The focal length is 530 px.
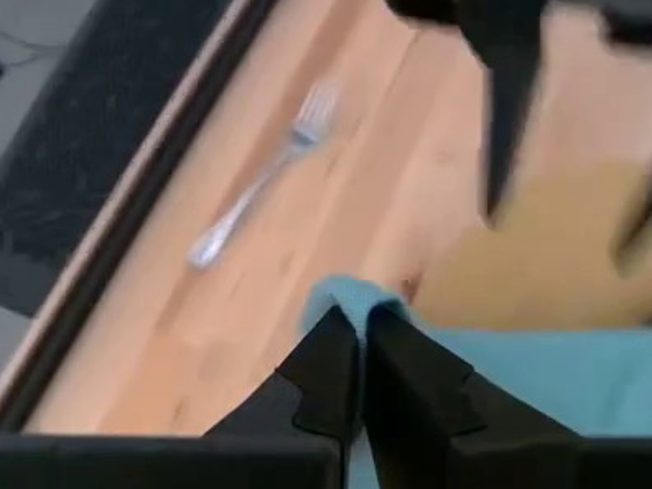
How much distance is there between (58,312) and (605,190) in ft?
1.406

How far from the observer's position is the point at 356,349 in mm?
85

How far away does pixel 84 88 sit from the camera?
0.780 m

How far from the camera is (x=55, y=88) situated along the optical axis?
78.6 cm

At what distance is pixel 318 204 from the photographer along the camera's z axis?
1.415 feet

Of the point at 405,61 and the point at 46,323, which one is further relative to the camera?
the point at 405,61

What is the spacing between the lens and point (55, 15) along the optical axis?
5.337ft

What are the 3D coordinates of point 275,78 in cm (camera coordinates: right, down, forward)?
(-4.6, -15.1, 48.2)

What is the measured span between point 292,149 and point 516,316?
221 millimetres

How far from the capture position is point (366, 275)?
15.94 inches

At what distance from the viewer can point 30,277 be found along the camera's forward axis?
0.673m

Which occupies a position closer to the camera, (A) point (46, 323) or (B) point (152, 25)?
(A) point (46, 323)

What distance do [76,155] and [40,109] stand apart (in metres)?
0.112

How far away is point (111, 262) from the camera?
0.424 m

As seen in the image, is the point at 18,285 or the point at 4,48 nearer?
the point at 18,285

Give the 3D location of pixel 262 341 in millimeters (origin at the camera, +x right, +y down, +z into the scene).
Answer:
(-47, 72, 395)

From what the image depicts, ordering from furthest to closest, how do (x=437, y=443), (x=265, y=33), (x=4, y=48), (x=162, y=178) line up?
(x=4, y=48) → (x=265, y=33) → (x=162, y=178) → (x=437, y=443)

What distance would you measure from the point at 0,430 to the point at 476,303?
35.7 centimetres

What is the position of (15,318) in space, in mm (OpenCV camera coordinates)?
(-756, 180, 1267)

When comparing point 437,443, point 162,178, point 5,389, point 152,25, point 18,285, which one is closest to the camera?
point 437,443

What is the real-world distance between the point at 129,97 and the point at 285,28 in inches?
14.25

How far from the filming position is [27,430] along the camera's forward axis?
38.7cm

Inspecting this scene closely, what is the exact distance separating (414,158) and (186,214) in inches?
7.59
